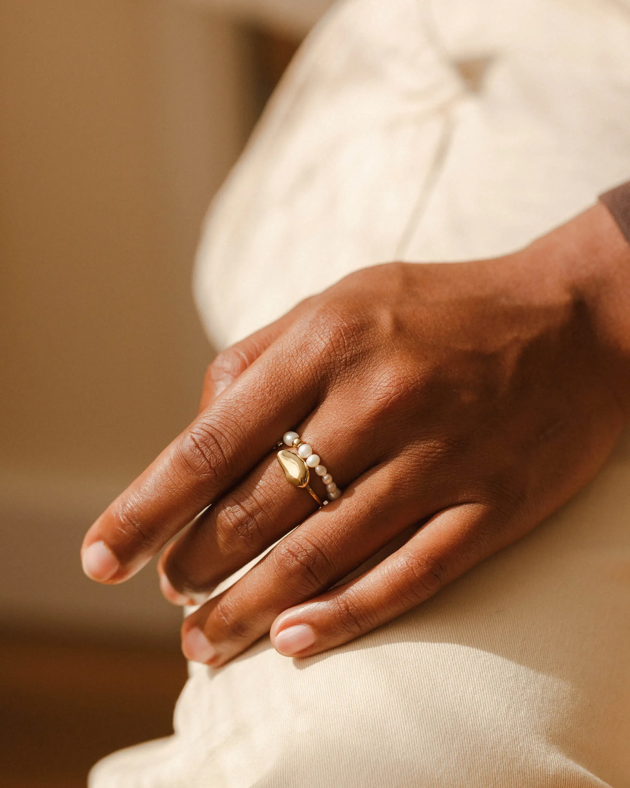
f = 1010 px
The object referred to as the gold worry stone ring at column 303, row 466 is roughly 2.1 cm long.
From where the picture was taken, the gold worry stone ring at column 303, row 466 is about 26.5 cm away.
